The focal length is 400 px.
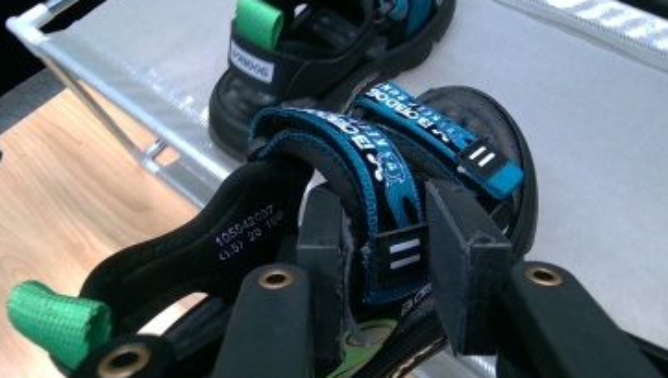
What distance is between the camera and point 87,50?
0.916 ft

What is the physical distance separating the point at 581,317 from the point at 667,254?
0.618 ft

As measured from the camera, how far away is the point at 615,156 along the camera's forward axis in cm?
22.0

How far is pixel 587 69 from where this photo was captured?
24.9cm

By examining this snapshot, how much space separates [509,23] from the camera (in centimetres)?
27.2

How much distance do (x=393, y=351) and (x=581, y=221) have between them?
14.6 centimetres

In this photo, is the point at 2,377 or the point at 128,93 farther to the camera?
the point at 2,377

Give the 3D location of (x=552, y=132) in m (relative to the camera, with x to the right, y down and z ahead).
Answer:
(0.129, -0.033, 0.231)

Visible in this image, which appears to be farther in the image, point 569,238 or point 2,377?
point 2,377

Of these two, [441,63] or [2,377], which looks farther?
[2,377]

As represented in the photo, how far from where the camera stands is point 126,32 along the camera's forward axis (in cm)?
28.9

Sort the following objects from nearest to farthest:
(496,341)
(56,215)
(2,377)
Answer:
(496,341)
(2,377)
(56,215)

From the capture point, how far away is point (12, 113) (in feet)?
2.75

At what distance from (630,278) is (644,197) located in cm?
4.9

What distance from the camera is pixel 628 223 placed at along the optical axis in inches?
7.96

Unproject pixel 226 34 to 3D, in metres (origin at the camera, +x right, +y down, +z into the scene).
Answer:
(-0.075, -0.109, 0.285)

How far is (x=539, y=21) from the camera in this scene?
0.885 feet

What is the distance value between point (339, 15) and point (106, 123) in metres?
0.27

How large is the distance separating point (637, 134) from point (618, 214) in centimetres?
5.7

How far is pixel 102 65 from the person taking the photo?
271 millimetres

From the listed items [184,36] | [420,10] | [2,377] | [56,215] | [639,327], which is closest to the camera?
[639,327]

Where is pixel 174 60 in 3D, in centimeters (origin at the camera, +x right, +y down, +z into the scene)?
(-10.7, -8.7, 27.6)

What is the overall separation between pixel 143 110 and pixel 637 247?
28.6 cm
